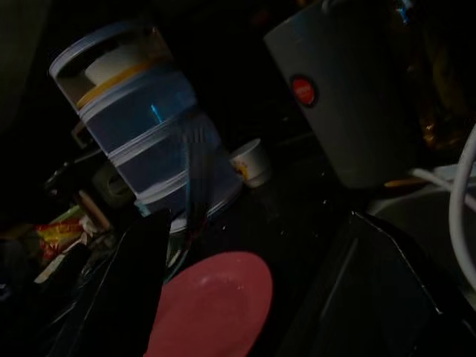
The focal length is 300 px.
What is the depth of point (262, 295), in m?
0.310
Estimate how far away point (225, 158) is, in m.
0.655
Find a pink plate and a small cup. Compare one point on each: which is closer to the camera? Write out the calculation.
Pink plate: at (213, 306), depth ≈ 36.1 cm
Small cup: at (250, 161), depth ≈ 61.9 cm
Comparison: 36.1 < 61.9
Closer to the camera: pink plate
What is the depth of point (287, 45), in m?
0.357
